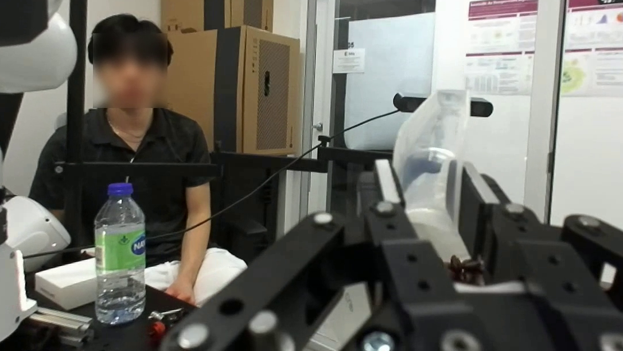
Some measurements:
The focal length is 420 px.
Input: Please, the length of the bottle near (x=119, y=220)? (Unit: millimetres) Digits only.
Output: 211
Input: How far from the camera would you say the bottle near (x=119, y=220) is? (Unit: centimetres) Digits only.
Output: 64.3
